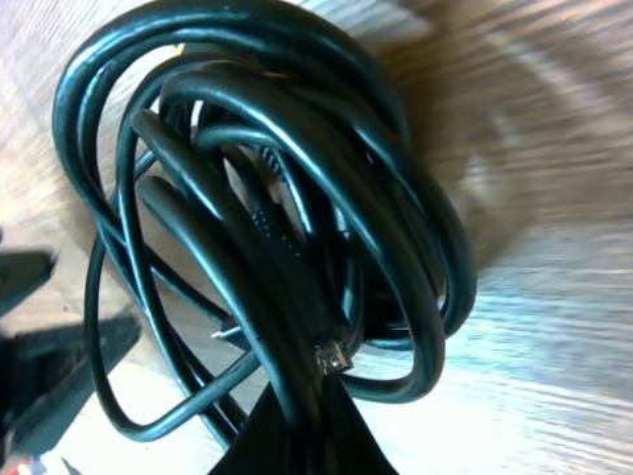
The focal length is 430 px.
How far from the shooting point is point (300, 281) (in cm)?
9.1

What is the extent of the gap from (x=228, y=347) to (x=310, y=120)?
157 mm

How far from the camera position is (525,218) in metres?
0.096

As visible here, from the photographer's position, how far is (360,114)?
78 mm

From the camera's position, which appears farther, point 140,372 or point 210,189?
point 140,372

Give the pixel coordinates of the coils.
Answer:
[273,198]

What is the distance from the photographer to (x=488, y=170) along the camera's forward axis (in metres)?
0.097

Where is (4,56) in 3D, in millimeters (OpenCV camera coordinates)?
(-172, -100, 229)

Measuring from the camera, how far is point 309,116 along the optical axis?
0.072 m

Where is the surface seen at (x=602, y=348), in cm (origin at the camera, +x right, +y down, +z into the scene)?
(6.5, 2.5, 9.8)

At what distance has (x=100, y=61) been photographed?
9.3 centimetres

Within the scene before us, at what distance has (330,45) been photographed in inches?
3.15

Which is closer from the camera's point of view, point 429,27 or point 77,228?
point 429,27

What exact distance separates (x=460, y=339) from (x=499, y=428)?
3.0 cm

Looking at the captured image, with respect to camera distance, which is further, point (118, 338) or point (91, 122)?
point (118, 338)

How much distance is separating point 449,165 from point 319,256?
0.038m

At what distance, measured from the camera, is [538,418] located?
115 millimetres

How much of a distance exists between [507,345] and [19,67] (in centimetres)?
26.5
